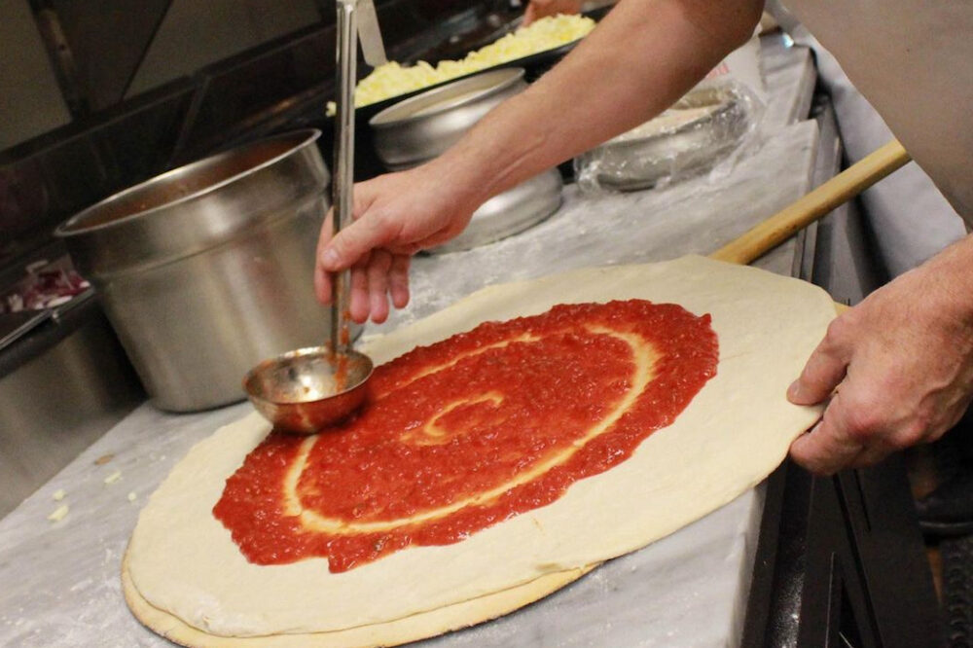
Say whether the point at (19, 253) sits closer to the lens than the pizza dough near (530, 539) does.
No.

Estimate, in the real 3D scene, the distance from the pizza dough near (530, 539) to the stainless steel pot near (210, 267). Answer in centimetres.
Just about 35.6 centimetres.

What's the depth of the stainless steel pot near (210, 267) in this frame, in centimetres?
About 105.9 centimetres.

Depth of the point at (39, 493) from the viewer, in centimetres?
It's 106.3 centimetres away.

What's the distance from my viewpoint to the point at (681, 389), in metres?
0.930 metres or so.

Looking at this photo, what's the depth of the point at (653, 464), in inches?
Around 34.4 inches.

